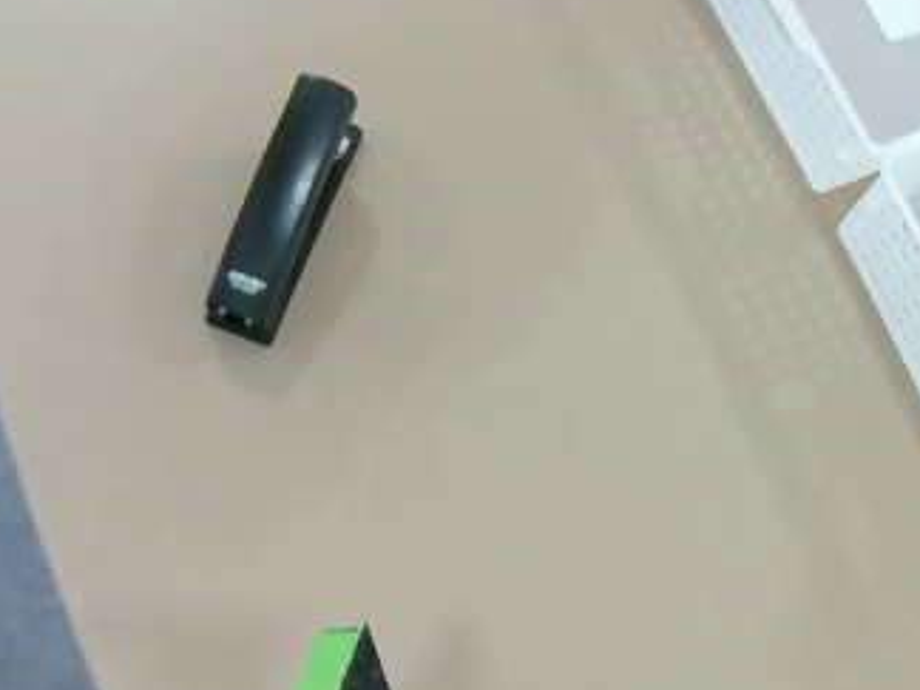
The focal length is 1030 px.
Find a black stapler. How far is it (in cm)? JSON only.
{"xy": [316, 140], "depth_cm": 43.7}
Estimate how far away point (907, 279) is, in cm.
51.0
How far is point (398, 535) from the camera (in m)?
0.45
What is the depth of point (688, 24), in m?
0.58
